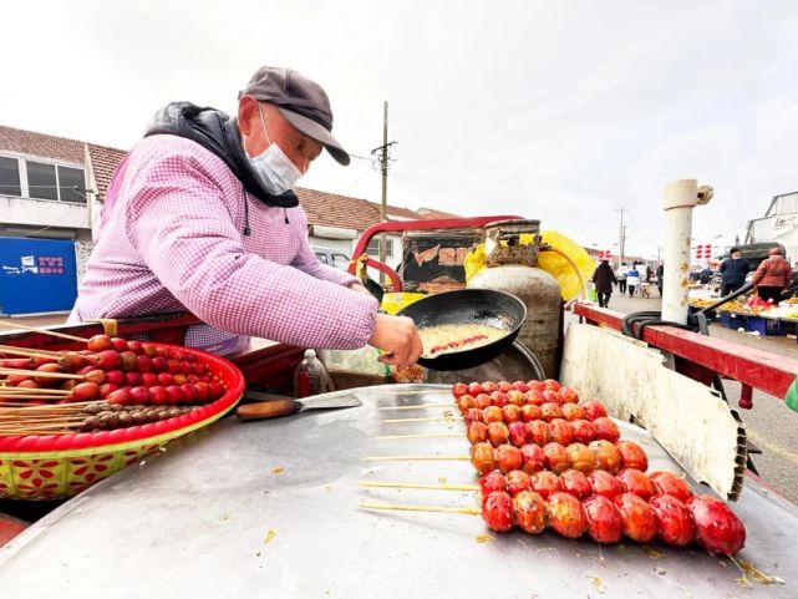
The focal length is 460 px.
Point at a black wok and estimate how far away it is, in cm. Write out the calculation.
Pixel: (468, 315)
Edges: (401, 315), (525, 316)
Size in pixels = sqrt((525 - 401)^2 + (316 - 315)^2) = 124 px
Actual size: about 33.7 cm
Depth = focal length * actual size / size in pixels = 460 * 33.7 / 124 = 125.0 cm
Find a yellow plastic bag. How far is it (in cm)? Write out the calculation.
Pixel: (545, 262)
Edges: (466, 255), (595, 265)
Size in pixels = sqrt((595 - 466)^2 + (265 - 255)^2) = 129 px
Actual size: about 44.9 cm
Depth = focal length * actual size / size in pixels = 460 * 44.9 / 129 = 160.1 cm
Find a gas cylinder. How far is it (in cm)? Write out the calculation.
Pixel: (524, 285)
Edges: (499, 222), (557, 374)
Size in pixels = sqrt((557 - 499)^2 + (374 - 222)^2) = 163 px
Actual size: about 50.6 cm
Depth = focal length * actual size / size in pixels = 460 * 50.6 / 163 = 142.8 cm
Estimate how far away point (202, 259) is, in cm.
66.9
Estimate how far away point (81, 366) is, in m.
0.699
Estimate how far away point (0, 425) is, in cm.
56.7
